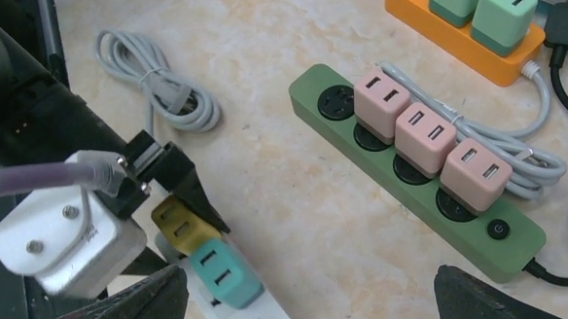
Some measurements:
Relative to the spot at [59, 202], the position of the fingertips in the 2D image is lower.
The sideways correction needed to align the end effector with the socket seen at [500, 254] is 13 cm to the right.
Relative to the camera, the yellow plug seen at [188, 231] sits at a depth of 29 cm.
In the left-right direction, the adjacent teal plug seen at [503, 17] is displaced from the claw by 15 cm to the right.
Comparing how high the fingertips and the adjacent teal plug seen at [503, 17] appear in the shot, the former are lower.
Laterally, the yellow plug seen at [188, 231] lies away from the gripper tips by 9 cm to the left.
